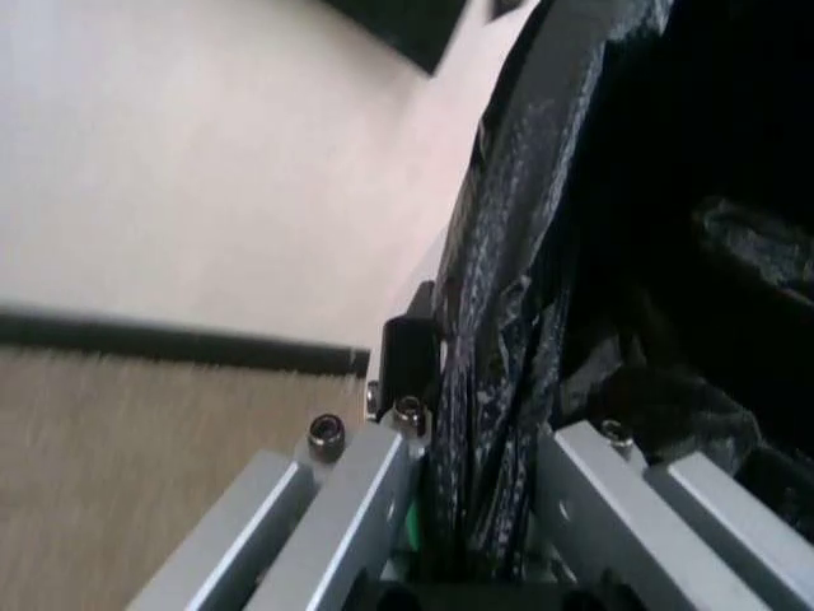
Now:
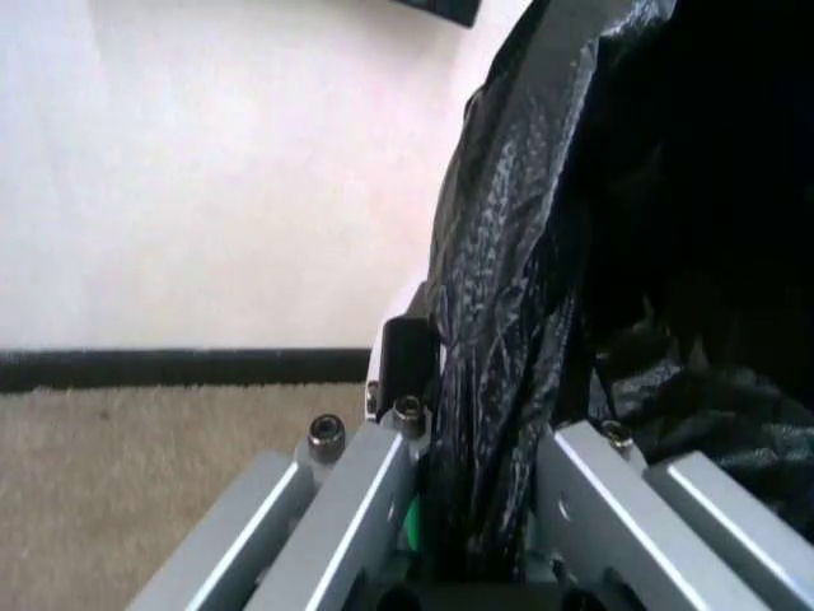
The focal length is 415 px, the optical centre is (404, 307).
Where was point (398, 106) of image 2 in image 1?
[357, 125]
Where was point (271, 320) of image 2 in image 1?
[196, 298]
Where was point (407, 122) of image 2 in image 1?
[362, 141]
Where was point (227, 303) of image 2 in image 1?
[151, 274]
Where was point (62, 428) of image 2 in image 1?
out of view
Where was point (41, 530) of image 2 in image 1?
out of view
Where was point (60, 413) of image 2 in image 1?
out of view
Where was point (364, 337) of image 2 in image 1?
[288, 329]
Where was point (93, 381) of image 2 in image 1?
out of view
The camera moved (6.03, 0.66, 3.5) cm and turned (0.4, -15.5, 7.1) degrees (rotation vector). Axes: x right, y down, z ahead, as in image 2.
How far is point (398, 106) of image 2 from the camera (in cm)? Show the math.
In image 1: (357, 125)
Lens distortion: small, but non-square pixels can throw off triangulation
Depth by eye ≈ 42.4 cm
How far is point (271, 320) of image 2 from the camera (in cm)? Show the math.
In image 1: (196, 298)
Lens distortion: small
Without the rotation = (196, 298) rotated by (-0.4, 15.5, -7.1) degrees = (323, 318)
Disparity in x = 323 - 271 = 52 px
Pixels from centre = 323 - 404 = -81 px
Depth = (focal length * move right - pixels from centre * move ahead) / disparity = (415 * 6.03 - (-81) * 3.5) / 52 = (2502.45 - (-283.5)) / 52 = 2785.95 / 52 = 53.6 cm
